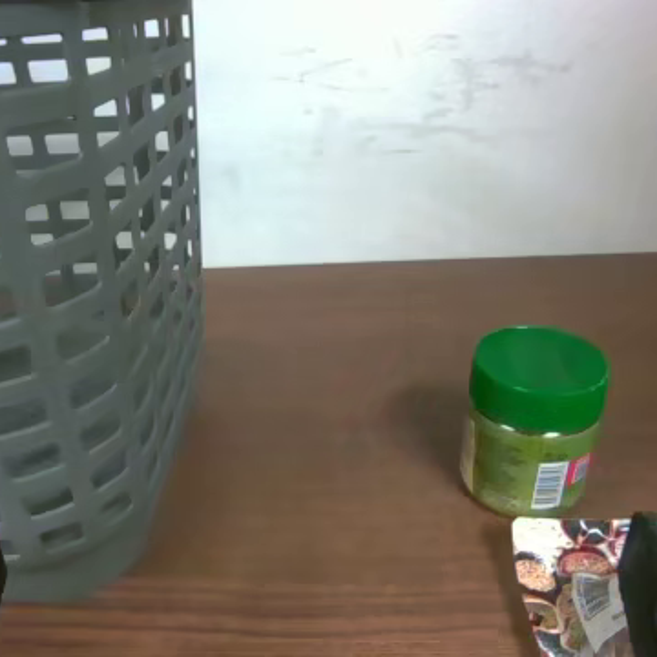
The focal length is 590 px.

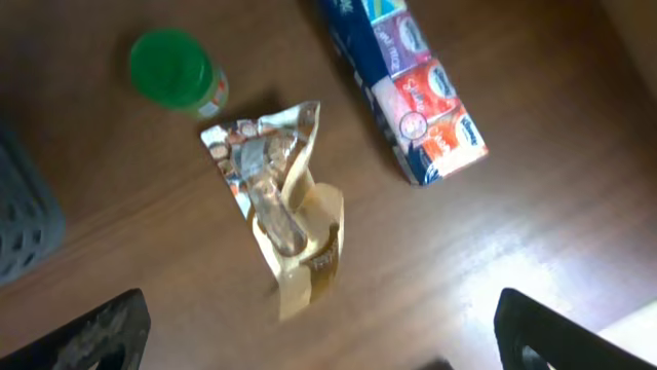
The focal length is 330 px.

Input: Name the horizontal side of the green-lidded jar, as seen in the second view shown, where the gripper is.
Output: Right
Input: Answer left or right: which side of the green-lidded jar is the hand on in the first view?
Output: Left
